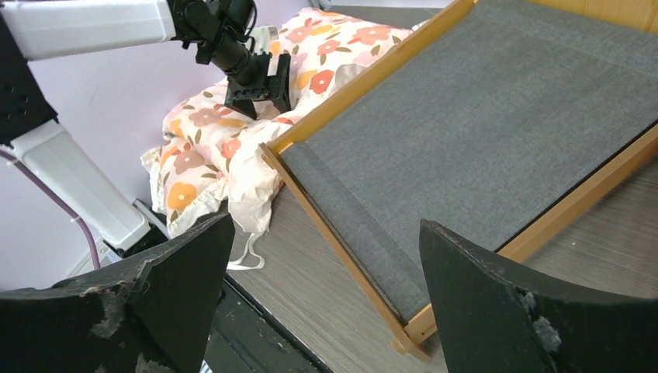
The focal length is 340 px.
What is the depth value of the spot at pixel [295, 120]?
=> Roughly 61.6 cm.
what depth is the spot at pixel [472, 50] at
=> Roughly 52.2 cm.
For this photo, is the spot at pixel [442, 260] or the spot at pixel [140, 181] closer to the camera?
=> The spot at pixel [442, 260].
Please estimate how far the spot at pixel [295, 120] lies from the spot at pixel [9, 214].
=> Roughly 58.2 cm.
What is the Euclidean distance between the spot at pixel [622, 173] and the spot at pixel [442, 260]?
=> Roughly 35.4 cm.
